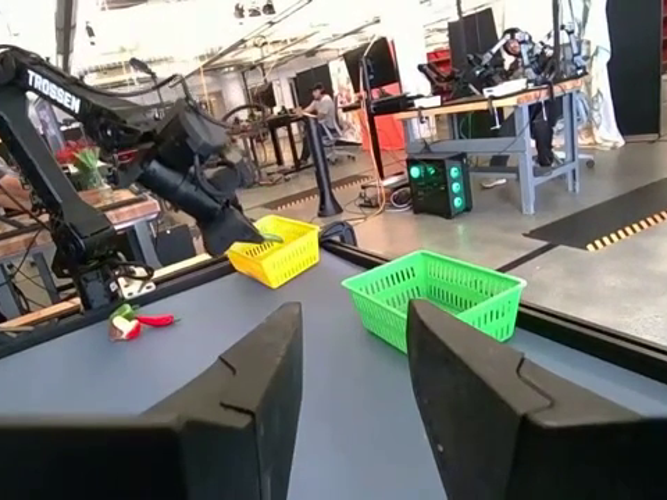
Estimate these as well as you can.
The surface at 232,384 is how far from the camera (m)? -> 0.066 meters.
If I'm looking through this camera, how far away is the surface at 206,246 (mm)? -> 580 millimeters.
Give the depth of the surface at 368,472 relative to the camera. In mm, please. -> 314 millimeters.
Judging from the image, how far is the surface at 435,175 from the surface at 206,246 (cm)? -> 303.1 centimeters.
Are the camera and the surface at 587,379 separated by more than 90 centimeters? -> No.
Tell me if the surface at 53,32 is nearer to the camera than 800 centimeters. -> Yes.
